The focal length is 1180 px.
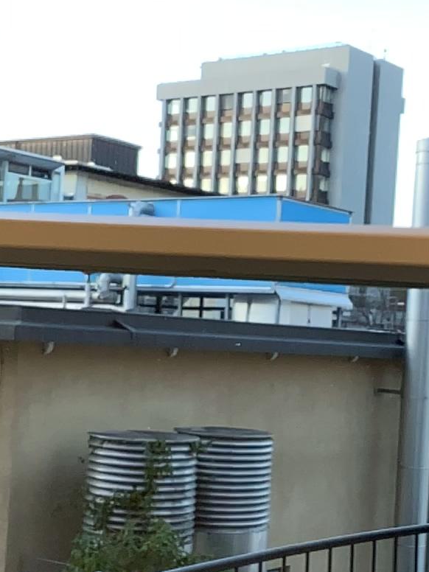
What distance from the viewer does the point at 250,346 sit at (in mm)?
2384

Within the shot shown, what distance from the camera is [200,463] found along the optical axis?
7.01ft

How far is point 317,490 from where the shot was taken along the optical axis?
2.85m

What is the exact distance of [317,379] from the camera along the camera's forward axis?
2.83 meters

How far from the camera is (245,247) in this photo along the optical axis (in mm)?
646

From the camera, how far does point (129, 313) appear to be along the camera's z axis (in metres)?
1.81

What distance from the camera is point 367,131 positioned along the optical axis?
10.7ft

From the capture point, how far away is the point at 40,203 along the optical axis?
5.15 feet
